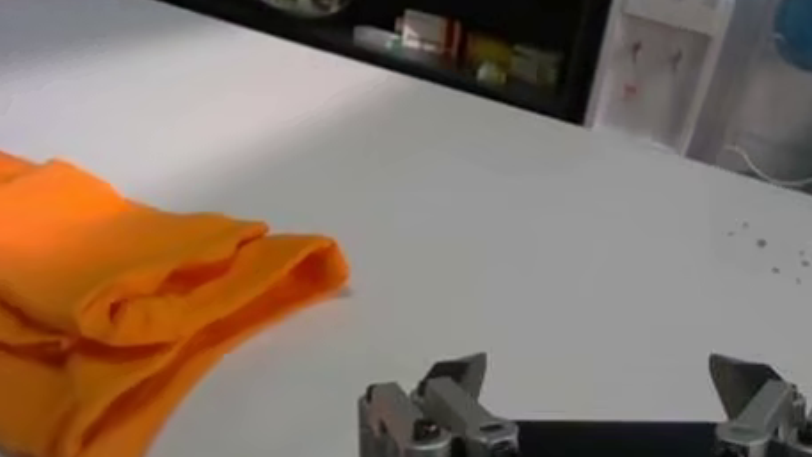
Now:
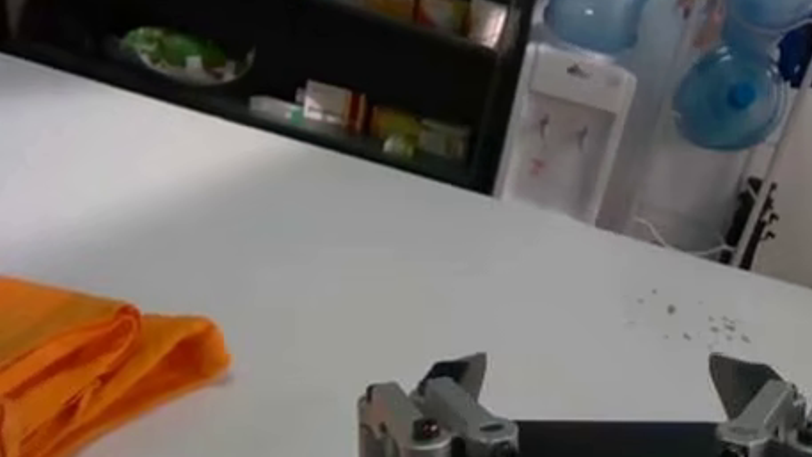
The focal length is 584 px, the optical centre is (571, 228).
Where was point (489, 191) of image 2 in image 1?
[580, 119]
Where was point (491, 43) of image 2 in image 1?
out of view
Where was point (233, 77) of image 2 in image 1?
[338, 8]
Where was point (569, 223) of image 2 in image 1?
[659, 156]
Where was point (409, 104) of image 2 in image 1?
[502, 30]
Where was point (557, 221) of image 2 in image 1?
[648, 152]
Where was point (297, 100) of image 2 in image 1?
[396, 29]
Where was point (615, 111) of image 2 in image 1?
[711, 33]
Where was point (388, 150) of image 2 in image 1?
[482, 77]
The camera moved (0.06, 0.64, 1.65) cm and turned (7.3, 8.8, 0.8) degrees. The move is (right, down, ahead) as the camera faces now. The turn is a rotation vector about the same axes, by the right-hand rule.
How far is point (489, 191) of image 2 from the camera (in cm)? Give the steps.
In image 1: (580, 119)
Lens distortion: small
With the camera's turn undone = (580, 119) rotated by (-7.3, -8.8, -0.8) degrees = (489, 195)
Parallax in y = 195 - 191 = 4 px, too small to triangulate
Estimated depth ≈ 178.7 cm
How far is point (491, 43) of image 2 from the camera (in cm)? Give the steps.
In image 1: out of view, so can't triangulate
Estimated depth ≈ 160.1 cm
